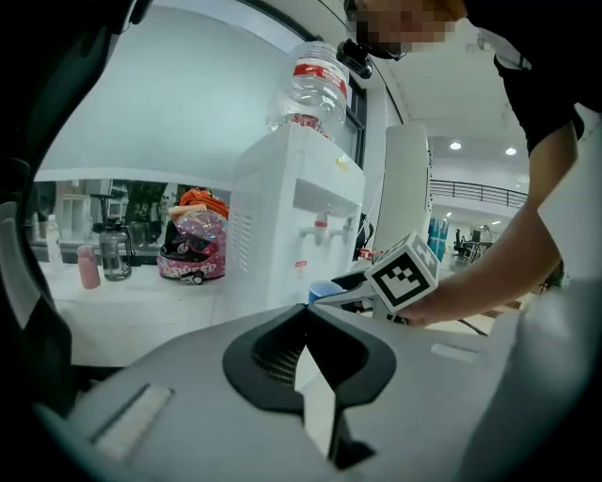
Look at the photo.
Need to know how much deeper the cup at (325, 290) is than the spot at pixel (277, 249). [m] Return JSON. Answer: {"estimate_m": 0.072}
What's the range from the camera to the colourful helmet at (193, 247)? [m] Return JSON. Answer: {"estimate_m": 0.394}
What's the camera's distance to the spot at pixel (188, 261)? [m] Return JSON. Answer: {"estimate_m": 0.393}
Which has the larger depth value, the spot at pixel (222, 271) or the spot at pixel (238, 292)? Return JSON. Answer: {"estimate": "spot at pixel (222, 271)"}
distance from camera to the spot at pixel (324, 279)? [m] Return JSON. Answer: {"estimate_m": 0.371}
